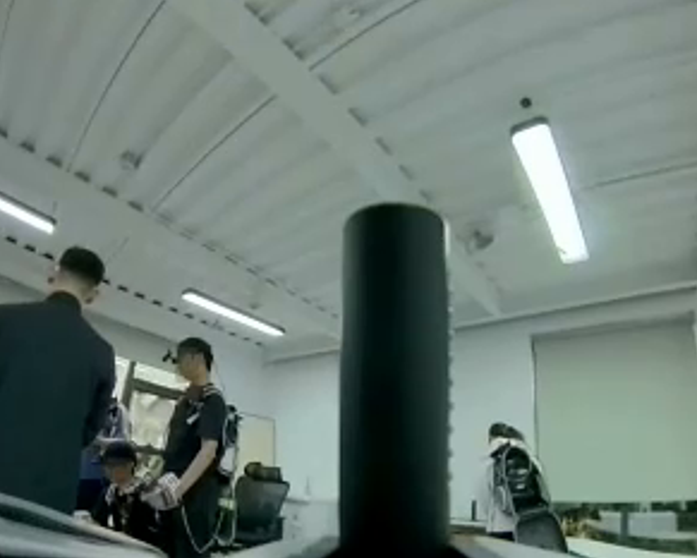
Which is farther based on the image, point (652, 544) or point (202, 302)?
point (202, 302)

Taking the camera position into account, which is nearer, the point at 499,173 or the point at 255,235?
the point at 499,173

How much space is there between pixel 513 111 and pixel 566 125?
0.308m

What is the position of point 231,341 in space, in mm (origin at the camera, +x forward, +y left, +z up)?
(5094, 1694, -848)

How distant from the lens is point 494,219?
2.089 meters

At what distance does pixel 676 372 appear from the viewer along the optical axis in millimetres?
2276

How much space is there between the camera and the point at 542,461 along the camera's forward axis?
267.5cm

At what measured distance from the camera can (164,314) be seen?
460.3cm

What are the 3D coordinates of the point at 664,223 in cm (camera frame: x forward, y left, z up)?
(211.4, -227.3, 52.3)

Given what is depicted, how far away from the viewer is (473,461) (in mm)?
3063

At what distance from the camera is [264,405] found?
5.090 metres

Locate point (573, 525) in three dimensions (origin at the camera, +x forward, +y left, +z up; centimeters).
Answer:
(223.4, -190.2, -204.3)

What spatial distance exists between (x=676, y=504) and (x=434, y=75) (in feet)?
11.451

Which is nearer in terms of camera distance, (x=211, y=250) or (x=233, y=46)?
(x=233, y=46)

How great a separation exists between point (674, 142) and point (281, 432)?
5.239 meters

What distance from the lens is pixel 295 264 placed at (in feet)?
11.306

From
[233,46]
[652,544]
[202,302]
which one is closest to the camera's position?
[233,46]

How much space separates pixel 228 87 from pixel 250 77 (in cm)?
14.3

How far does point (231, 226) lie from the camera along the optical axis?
3.014m

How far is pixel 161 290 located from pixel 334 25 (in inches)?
144.94

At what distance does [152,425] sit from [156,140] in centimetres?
370.3

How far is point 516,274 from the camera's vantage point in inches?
120.34

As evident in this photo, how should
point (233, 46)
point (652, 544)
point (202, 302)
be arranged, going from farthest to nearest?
point (202, 302)
point (652, 544)
point (233, 46)
